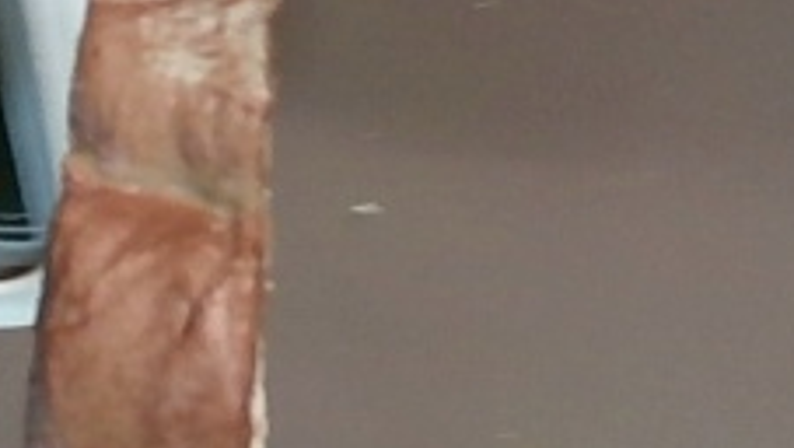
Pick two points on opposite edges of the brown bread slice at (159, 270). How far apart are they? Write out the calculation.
Actual size: about 1.6 cm
Endpoints: (45, 269), (266, 272)
Apparent size = sqrt((266 - 45)^2 + (272 - 269)^2) = 221 px
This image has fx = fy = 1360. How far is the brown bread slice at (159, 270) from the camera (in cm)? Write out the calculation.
Depth = focal length * actual size / apparent size = 1360 * 1.6 / 221 = 9.8 cm
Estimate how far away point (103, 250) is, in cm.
9.7
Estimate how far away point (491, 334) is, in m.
0.548
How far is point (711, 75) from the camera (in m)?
0.461
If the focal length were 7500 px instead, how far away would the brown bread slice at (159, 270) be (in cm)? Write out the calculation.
Depth = focal length * actual size / apparent size = 7500 * 1.6 / 221 = 54.3 cm
